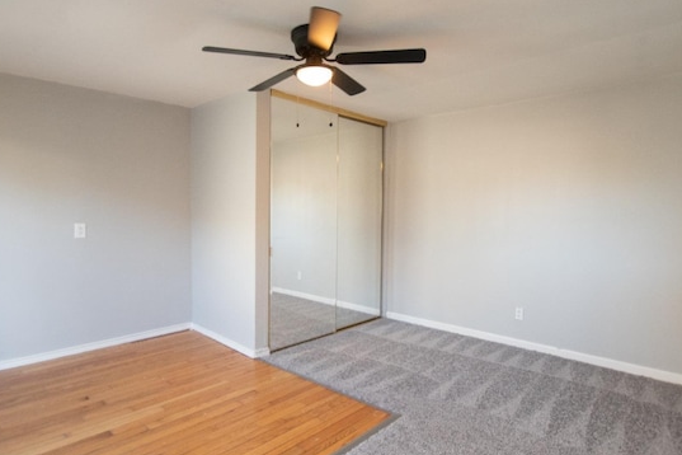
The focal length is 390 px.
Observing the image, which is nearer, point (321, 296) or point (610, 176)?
point (610, 176)

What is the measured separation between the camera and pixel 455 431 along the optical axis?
238 centimetres

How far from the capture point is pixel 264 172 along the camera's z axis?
347 cm

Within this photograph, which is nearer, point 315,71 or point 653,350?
point 315,71

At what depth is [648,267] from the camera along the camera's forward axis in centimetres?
322

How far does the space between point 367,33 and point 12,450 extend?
3077 mm

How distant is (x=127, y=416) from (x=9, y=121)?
251 cm

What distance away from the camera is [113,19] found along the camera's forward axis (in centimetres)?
214

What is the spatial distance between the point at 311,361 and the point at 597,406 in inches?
82.8

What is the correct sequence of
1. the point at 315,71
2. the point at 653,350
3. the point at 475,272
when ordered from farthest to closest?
1. the point at 475,272
2. the point at 653,350
3. the point at 315,71

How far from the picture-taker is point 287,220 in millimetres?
3867

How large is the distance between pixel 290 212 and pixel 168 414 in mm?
2037

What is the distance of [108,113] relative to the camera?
356 cm

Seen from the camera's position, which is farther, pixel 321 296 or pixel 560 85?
pixel 321 296

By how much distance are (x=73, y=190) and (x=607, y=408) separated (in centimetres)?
449

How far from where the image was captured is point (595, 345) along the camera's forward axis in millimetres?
3468

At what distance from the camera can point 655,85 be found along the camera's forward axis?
316 centimetres

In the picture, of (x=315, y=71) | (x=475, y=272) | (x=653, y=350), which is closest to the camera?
(x=315, y=71)

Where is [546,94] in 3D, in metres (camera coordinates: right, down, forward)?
(1.84, -1.19, 3.60)

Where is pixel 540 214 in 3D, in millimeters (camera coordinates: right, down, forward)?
(1855, -126, 3750)

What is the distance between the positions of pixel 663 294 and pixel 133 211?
463cm

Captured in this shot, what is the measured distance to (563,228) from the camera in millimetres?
3627

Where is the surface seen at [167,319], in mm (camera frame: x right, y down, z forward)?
(-1827, 963, 4059)
